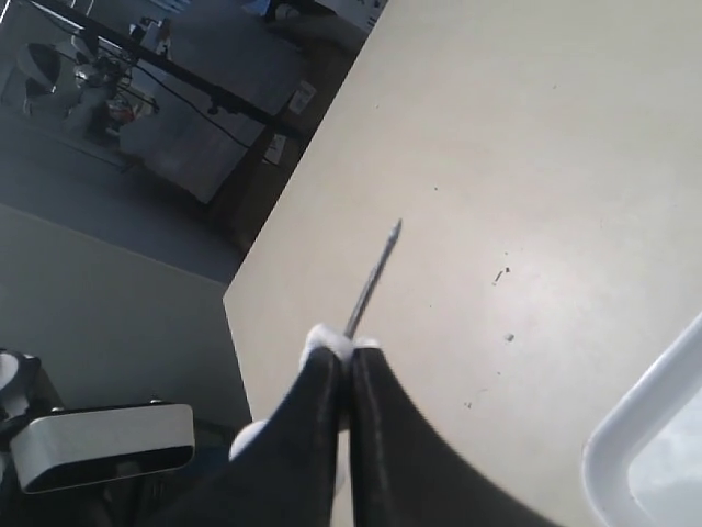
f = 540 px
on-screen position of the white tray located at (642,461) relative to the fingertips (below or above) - Below.
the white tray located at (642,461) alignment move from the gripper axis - Right by 13.8 cm, down by 11.3 cm.
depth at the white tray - 25.4 cm.
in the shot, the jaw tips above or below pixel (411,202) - Below.
